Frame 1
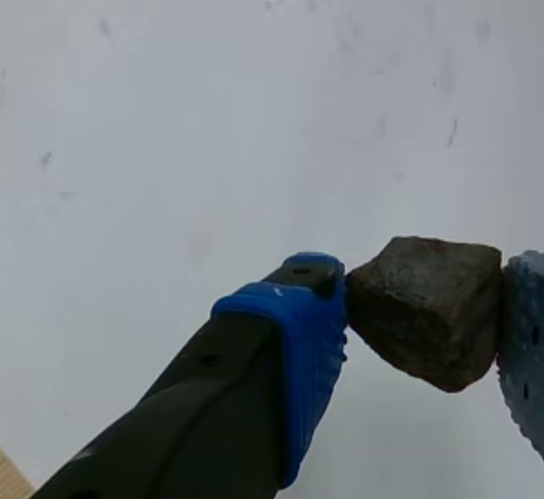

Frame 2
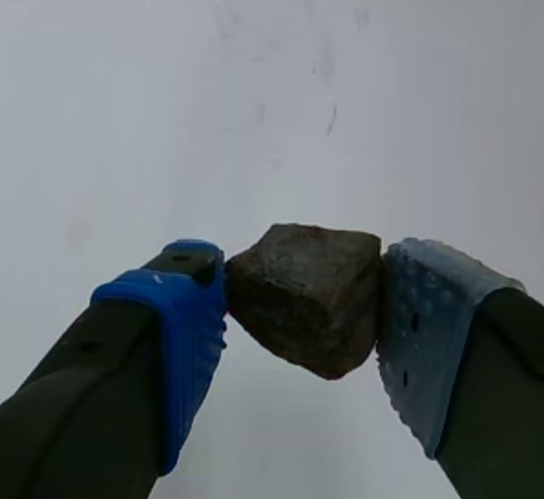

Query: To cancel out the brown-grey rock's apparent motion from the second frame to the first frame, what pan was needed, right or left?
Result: right
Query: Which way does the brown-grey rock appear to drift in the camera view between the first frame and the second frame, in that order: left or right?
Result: left
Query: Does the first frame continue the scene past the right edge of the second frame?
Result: no
